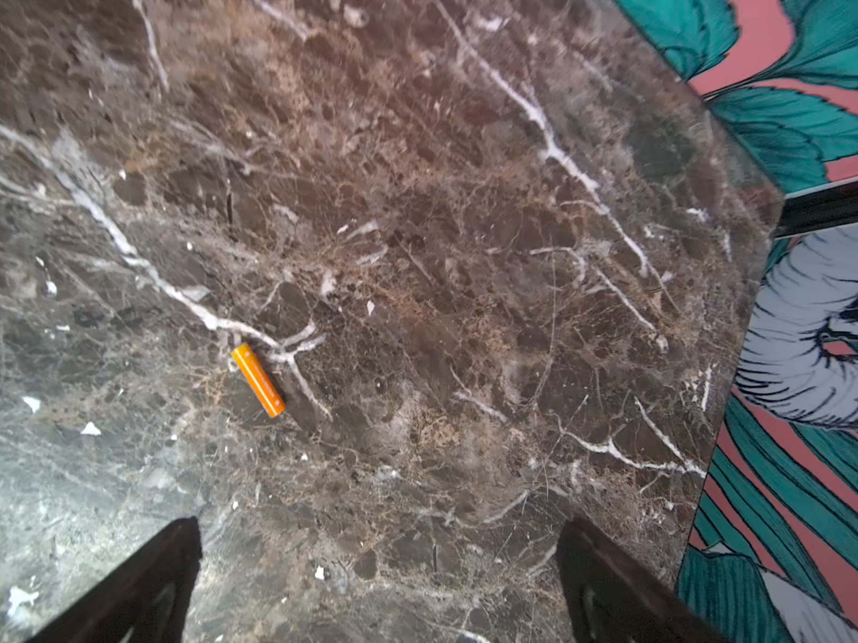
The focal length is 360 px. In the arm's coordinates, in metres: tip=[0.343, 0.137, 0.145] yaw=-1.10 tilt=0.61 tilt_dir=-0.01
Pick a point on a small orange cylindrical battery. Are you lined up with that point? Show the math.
Small orange cylindrical battery: at (243, 353)
Spot straight below the gripper: (305, 434)
Offset right in the image ≈ -0.037 m
Offset up in the image ≈ 0.047 m
Image right, in the arm's axes = (cos(yaw), sin(yaw)) = (cos(-1.10), sin(-1.10)) = (0.454, -0.891)
Image up, in the arm's axes = (-sin(yaw), cos(yaw)) = (0.891, 0.454)
Move = offset right × image right + offset up × image up = -0.037 × (0.454, -0.891) + 0.047 × (0.891, 0.454) = (0.025, 0.054) m
Goal = tip + move = (0.343, 0.137) + (0.025, 0.054) = (0.368, 0.191) m
Distance to move = √(0.025² + 0.054²) = 0.060 m
Lined up (within 0.02 m)? 0.060 ≥ 0.02, so no
